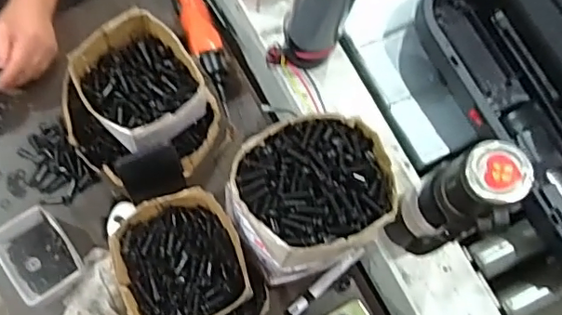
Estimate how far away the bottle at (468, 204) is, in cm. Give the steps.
Opposite edges: (389, 239), (529, 160)
Actual size ≈ 19.0 cm
Size in the image = sqrt((529 - 389)^2 + (239 - 160)^2) = 161 px
Focal length ≈ 540 px
Distance from the camera = focal length * actual size / size in the image = 540 * 19.0 / 161 = 63.7 cm
